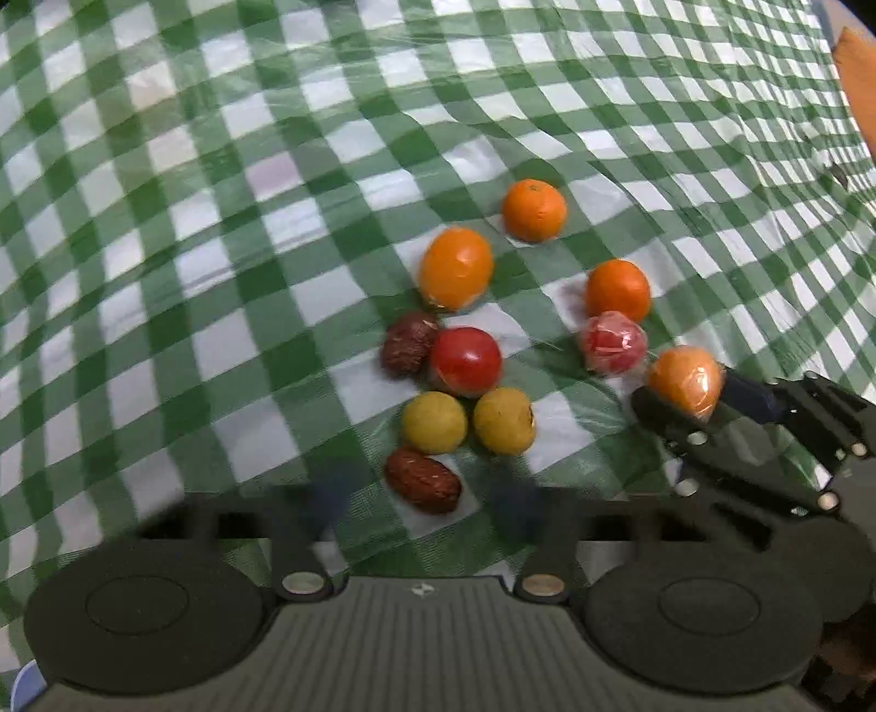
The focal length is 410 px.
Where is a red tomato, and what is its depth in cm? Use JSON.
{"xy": [466, 361], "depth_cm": 16.5}
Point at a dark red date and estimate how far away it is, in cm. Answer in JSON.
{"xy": [421, 482], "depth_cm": 15.3}
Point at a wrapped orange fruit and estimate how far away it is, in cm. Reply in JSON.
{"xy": [455, 269], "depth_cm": 18.1}
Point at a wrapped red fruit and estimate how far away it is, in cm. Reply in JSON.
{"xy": [612, 342], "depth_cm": 16.8}
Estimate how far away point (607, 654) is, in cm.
4.1
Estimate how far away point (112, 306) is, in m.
0.197
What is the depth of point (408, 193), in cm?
23.0
